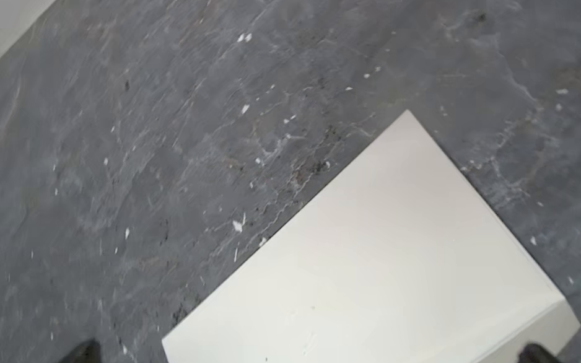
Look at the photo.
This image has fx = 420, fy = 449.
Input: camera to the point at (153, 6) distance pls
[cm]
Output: Approx. 37 cm.
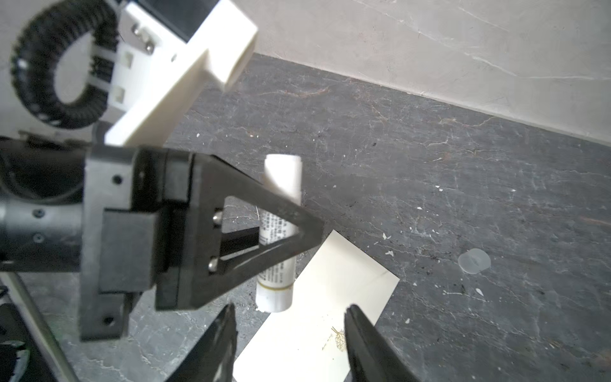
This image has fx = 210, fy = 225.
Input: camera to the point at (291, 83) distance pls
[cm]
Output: Approx. 55 cm.
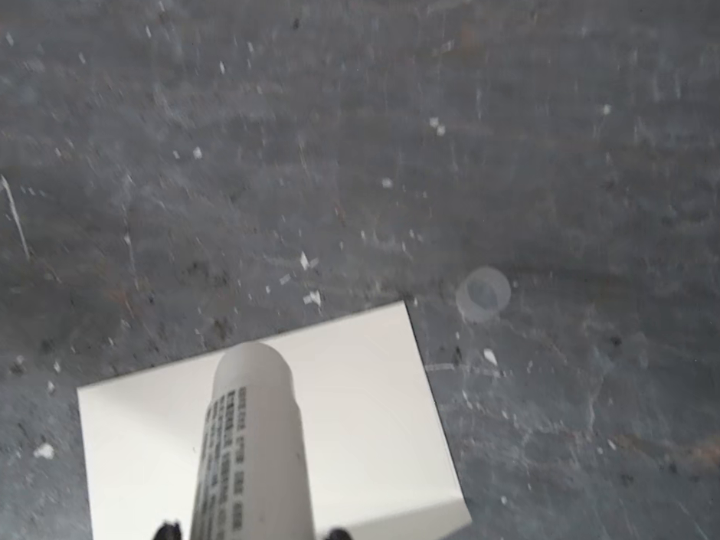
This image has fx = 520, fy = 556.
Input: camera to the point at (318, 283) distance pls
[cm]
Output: Approx. 34 cm.
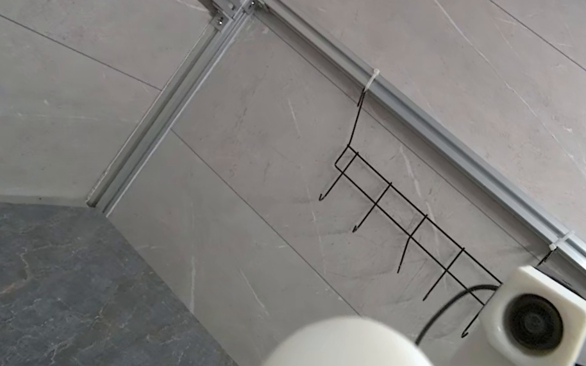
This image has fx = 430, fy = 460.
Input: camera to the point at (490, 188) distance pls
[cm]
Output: Approx. 62 cm.
